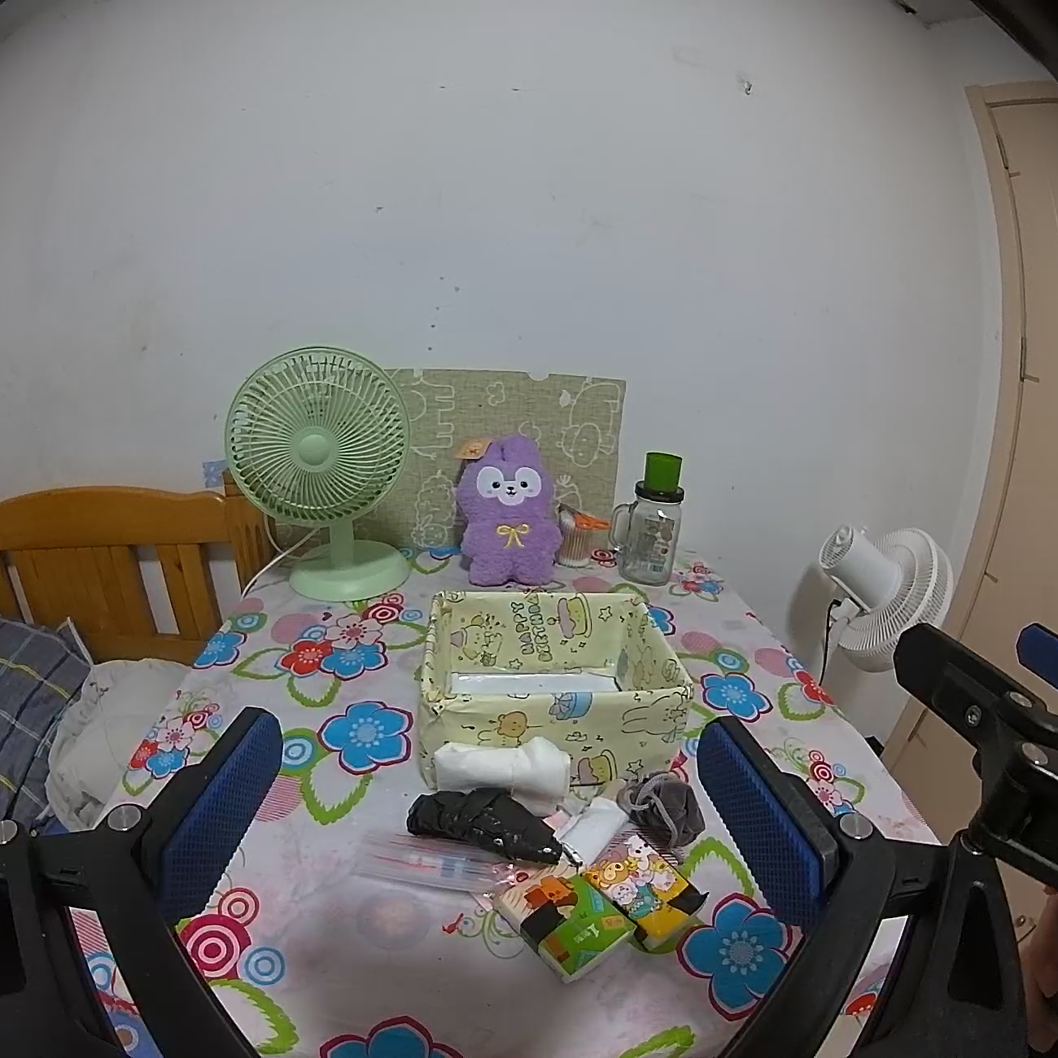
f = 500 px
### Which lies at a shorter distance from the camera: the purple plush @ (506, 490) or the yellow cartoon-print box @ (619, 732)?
yellow cartoon-print box

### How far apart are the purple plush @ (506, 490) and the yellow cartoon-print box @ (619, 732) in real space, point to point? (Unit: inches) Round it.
17

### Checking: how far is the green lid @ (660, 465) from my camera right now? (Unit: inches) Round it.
26

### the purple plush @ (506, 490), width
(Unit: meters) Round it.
0.12

